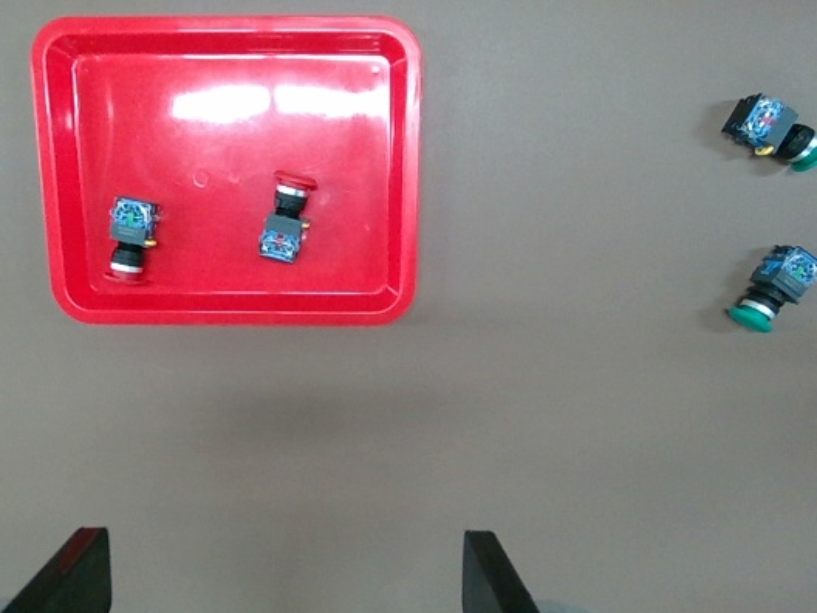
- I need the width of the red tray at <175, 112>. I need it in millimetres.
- 331 millimetres.
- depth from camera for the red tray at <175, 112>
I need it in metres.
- 0.541 metres.
